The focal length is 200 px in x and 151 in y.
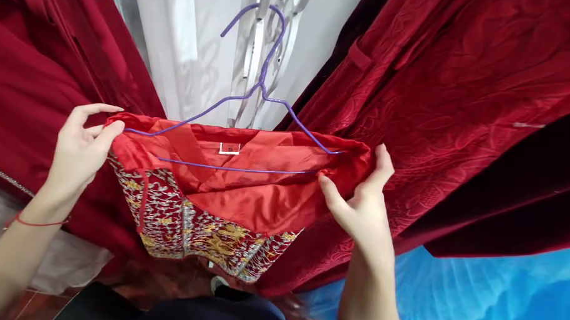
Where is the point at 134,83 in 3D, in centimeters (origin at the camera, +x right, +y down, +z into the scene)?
(-30.5, -21.5, 32.3)

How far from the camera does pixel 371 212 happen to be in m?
0.278

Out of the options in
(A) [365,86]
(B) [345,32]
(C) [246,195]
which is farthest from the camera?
(B) [345,32]

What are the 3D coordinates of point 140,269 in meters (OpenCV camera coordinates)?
(-0.814, 0.861, 1.009)

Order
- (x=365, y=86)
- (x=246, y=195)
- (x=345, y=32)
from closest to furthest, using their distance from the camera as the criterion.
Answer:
1. (x=365, y=86)
2. (x=246, y=195)
3. (x=345, y=32)

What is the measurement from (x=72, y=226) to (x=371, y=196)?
756 millimetres

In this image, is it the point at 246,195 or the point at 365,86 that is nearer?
the point at 365,86

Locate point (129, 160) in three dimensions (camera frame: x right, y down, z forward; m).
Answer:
(-0.170, 0.004, 0.180)

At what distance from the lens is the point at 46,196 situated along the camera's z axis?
0.133 m

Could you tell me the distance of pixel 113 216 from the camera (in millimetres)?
487

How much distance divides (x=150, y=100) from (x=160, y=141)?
0.284 m

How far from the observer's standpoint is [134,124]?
0.218m

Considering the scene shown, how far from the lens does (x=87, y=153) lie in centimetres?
15.2

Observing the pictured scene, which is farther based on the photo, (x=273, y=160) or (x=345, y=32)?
(x=345, y=32)

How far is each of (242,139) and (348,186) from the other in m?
0.160

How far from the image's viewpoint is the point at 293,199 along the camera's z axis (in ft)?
1.129

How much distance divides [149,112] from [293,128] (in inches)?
15.04

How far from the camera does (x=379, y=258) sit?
0.894ft

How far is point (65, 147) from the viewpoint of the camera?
14.2 cm

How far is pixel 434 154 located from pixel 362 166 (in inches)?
2.97

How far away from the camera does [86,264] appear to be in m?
0.557

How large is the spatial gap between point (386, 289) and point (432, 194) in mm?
161
